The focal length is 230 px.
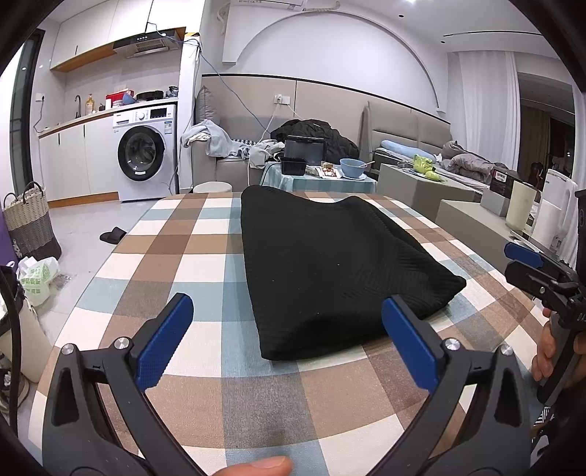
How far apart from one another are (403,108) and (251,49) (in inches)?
100.95

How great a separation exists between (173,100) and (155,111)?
0.704ft

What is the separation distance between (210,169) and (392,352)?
79.23 inches

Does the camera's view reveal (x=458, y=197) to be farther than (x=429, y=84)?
No

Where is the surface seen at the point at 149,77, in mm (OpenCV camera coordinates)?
(-1816, -2047, 2060)

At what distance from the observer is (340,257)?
0.331 metres

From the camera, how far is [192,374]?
0.161m

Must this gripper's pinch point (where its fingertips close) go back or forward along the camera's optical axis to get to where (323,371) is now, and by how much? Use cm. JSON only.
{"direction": "forward", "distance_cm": 4.8}

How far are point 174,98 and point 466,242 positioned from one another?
2507 millimetres

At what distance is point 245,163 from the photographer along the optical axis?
6.309 ft

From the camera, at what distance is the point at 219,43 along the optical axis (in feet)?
6.883

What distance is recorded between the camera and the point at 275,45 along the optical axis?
7.562ft

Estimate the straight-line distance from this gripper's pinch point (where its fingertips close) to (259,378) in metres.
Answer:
0.103

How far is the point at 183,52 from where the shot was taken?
153.1cm

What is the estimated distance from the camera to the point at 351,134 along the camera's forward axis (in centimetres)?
313.7

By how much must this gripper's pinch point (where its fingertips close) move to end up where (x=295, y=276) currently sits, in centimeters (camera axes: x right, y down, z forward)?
(1.1, 2.2, 15.3)

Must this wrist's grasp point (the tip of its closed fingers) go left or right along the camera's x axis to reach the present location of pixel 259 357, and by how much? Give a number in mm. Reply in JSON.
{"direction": "left", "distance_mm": 26}

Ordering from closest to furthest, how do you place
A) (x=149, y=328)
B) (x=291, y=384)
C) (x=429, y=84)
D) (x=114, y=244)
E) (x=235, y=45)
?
(x=149, y=328)
(x=291, y=384)
(x=114, y=244)
(x=235, y=45)
(x=429, y=84)

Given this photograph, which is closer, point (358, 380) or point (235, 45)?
point (358, 380)

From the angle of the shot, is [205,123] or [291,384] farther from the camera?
[205,123]

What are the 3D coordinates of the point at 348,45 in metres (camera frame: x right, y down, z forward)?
(0.931, -2.808, 2.476)

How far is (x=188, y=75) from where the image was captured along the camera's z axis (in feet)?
5.549

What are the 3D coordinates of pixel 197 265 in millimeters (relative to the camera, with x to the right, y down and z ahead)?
(-130, 49, 310)

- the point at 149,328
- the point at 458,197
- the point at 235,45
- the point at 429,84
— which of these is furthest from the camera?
the point at 429,84

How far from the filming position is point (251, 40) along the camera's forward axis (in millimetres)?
2114

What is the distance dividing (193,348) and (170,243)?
0.226m

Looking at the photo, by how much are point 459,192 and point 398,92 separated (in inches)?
122.95
